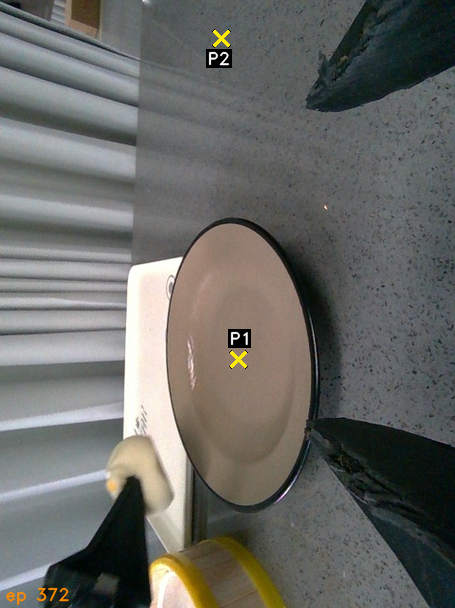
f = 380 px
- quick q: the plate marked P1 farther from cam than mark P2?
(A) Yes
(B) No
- B
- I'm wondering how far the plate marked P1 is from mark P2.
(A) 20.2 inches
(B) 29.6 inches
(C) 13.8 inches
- C
